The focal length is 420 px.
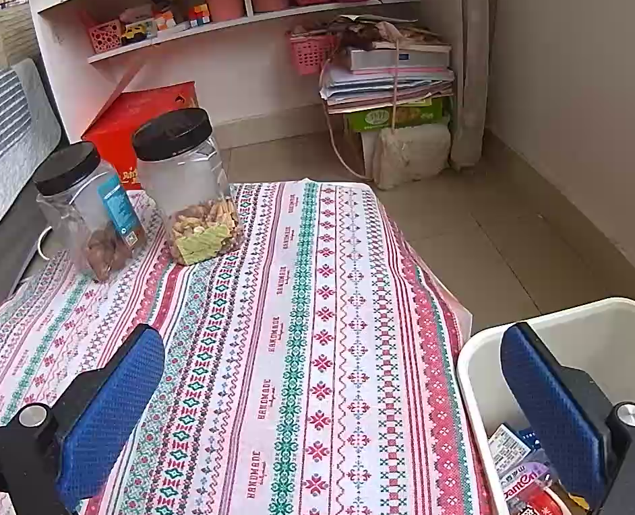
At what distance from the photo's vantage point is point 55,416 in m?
0.071

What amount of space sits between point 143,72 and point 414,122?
85.9 centimetres

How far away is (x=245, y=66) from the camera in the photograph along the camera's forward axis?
3.967 feet

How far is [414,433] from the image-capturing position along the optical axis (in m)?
0.298

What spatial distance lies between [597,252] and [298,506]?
2.385 feet

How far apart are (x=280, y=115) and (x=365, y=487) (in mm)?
1233

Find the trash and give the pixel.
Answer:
(530, 488)

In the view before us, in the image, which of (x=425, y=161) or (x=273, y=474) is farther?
(x=425, y=161)

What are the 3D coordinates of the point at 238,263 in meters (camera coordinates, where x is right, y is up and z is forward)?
(-0.092, -0.008, 0.485)

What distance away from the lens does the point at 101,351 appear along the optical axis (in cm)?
40.3

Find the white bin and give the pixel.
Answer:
(476,380)

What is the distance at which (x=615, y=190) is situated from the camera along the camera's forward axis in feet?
1.985

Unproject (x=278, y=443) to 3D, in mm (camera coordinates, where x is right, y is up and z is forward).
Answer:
(-32, -150, 309)

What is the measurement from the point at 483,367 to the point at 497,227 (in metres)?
0.583

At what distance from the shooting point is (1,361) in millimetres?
398

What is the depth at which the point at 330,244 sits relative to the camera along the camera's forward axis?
0.482 meters

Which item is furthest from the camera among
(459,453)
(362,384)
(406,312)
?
(406,312)

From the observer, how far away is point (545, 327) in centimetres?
35.6

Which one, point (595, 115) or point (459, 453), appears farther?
point (595, 115)
